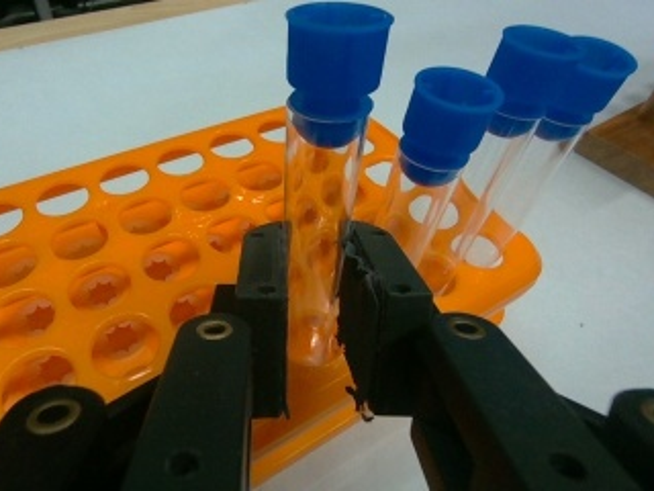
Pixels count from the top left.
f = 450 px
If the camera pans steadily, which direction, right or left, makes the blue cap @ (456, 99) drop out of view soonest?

left

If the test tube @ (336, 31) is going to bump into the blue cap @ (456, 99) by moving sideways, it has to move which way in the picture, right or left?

right

